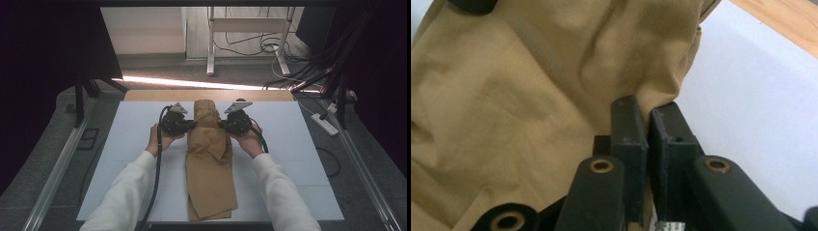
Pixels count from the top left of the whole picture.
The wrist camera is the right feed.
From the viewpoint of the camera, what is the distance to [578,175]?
6.6 centimetres

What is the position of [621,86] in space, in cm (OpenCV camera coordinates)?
(0.2, -1.0, 9.9)

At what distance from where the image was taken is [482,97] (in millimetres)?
111

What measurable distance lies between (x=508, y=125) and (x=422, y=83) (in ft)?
0.16

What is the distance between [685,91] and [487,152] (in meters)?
0.14

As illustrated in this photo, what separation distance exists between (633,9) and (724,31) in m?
0.19

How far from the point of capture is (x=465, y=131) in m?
0.12

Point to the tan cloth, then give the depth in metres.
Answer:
[533,64], 0.110 metres

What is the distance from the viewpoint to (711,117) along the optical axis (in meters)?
0.20

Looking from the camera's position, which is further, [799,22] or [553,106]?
[799,22]

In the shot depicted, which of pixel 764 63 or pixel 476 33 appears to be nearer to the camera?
pixel 476 33

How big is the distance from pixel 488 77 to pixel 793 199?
0.18 m

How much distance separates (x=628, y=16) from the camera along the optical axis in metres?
0.09

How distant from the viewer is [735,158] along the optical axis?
18.7 centimetres

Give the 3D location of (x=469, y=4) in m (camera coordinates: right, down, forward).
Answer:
(-0.050, -0.039, 0.098)

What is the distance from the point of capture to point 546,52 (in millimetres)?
105

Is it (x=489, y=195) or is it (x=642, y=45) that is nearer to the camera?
(x=642, y=45)

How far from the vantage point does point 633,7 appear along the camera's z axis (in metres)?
0.09
